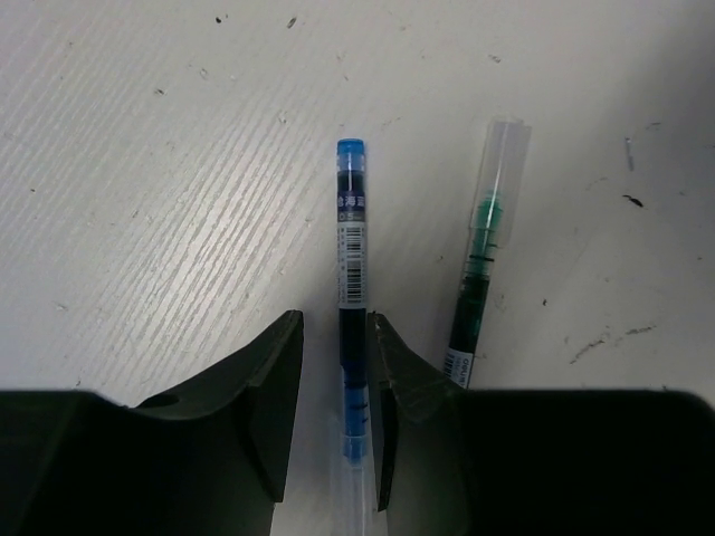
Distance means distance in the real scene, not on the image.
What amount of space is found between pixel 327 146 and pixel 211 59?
4.9 cm

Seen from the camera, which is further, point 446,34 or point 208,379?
point 446,34

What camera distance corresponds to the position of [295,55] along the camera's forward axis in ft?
0.50

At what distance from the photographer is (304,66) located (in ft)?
0.50

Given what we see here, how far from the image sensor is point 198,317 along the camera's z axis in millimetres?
154

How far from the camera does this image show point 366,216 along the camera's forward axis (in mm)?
156

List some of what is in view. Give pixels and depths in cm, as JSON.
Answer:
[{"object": "green pen", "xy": [480, 268], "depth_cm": 15.5}, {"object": "blue pen", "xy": [352, 257], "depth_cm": 15.4}]

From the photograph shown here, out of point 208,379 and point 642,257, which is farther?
point 642,257

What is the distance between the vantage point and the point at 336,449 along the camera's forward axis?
160 mm

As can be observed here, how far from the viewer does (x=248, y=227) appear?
0.15 metres

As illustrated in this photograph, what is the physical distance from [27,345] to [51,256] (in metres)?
0.03

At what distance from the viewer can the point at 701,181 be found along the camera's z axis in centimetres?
16.5

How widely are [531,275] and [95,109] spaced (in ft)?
0.54

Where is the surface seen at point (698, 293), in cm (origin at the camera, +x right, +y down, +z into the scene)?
(13.5, 0.8, 16.8)

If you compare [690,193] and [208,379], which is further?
[690,193]

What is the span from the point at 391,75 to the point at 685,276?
0.444ft

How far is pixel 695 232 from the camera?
6.53 inches

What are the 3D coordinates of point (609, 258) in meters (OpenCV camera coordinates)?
(0.098, -0.005, 0.164)
